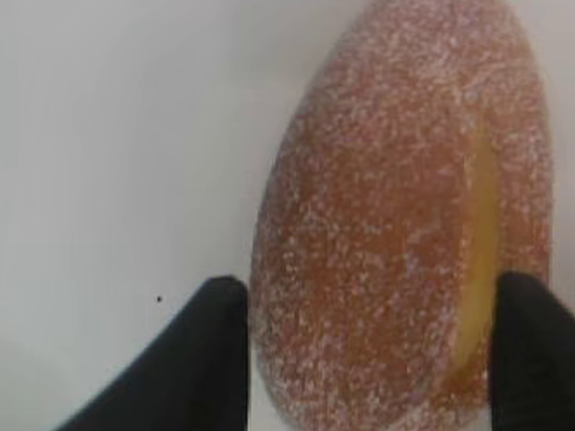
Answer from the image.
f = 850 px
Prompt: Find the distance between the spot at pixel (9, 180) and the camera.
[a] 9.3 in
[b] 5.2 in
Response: [a]

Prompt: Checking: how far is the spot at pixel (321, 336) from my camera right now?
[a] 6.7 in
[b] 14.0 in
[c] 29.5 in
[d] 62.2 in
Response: [a]

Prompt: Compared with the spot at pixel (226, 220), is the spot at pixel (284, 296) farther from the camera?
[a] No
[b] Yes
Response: [a]

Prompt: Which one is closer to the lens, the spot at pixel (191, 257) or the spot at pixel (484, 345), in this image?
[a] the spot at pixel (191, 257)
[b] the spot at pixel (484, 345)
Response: [b]

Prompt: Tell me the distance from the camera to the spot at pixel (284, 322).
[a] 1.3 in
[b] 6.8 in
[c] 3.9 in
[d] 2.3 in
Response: [b]

